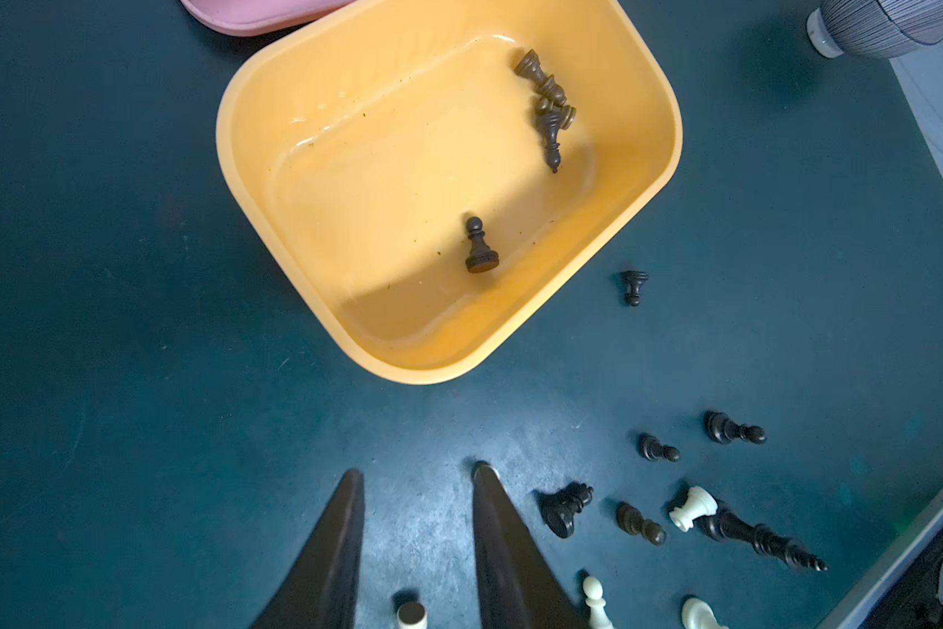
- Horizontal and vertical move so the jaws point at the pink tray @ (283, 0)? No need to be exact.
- 3 in to the left and 5 in up should do it.
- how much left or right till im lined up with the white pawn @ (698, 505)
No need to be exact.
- 7 in to the right.
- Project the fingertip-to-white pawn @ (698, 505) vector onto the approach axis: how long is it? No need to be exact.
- That'd be 4 in.
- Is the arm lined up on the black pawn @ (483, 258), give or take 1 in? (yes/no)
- no
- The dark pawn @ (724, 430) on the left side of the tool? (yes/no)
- no
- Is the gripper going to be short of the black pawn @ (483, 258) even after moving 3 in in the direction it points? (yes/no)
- yes
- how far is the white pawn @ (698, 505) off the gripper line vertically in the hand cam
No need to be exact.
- About 6 in down.
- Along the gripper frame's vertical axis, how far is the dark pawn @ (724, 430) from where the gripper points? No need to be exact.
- The up/down offset of the dark pawn @ (724, 430) from the tool axis, in the gripper's frame, is 5 in down.
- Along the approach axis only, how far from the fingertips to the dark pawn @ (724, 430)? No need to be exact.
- 5 in along the approach axis.
